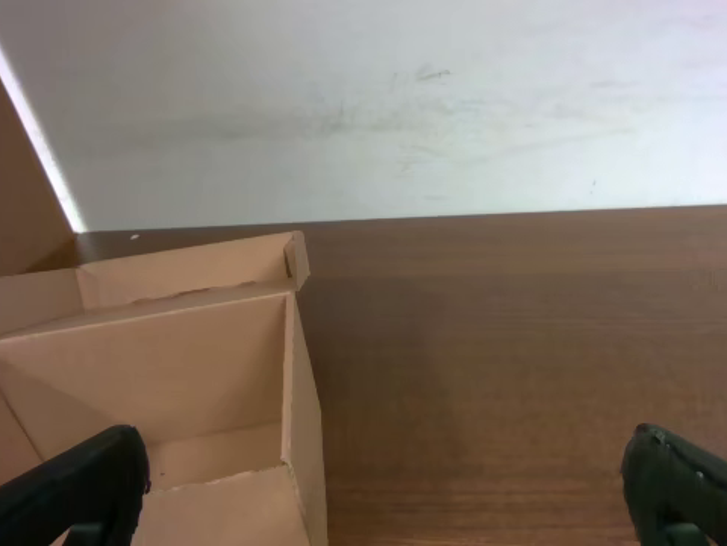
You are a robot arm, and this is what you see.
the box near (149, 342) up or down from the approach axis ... down
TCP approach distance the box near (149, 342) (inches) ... 7.0
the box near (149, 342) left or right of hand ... left
